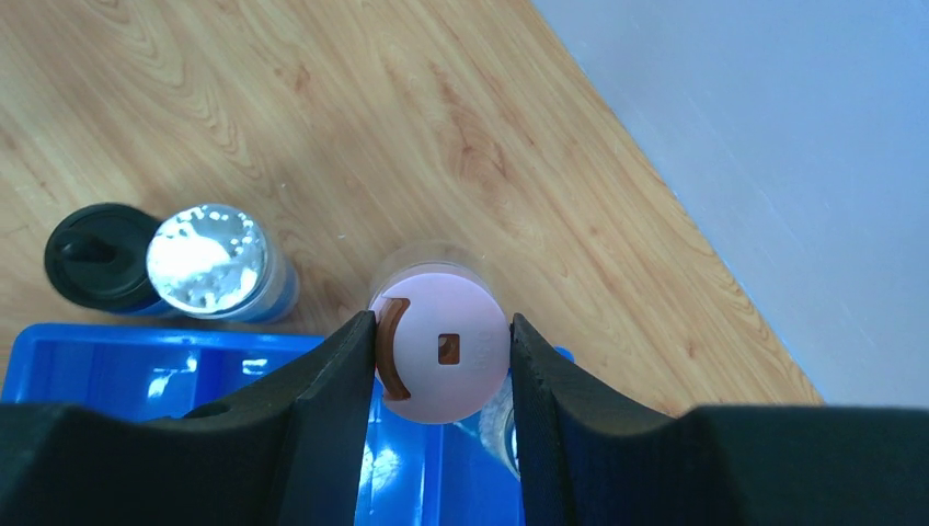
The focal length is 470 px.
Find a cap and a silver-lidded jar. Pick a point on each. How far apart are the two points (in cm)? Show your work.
Cap: pixel (98, 241), depth ≈ 25.2 cm
Silver-lidded jar: pixel (220, 273), depth ≈ 23.6 cm
Offset across the image ≈ 7.7 cm
Depth offset = 25.2 - 23.6 = 1.6 cm
Total distance = √(offset across the image² + depth offset²) = √(7.7² + 1.6²) = 7.9 cm
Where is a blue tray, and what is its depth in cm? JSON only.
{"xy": [140, 373], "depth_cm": 34.5}
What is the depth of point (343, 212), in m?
0.404
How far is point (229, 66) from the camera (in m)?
0.402
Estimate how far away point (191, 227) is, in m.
0.236
